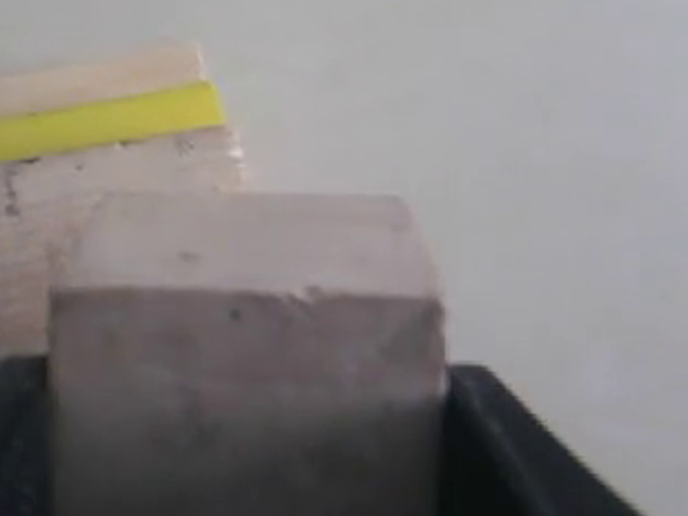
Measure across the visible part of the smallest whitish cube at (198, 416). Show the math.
Physical size ≈ 3.7 cm
Opposite edges: (54, 413), (439, 422)
Size in the image = sqrt((439 - 54)^2 + (422 - 413)^2) = 385 px
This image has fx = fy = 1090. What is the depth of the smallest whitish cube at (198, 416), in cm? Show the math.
Distance = focal length * physical size / size in the image = 1090 * 3.7 / 385 = 10.5 cm
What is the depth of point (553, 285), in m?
0.383
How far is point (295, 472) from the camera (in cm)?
9.0
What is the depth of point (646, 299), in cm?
38.9
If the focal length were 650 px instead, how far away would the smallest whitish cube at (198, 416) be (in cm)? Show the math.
Distance = focal length * physical size / size in the image = 650 * 3.7 / 385 = 6.2 cm
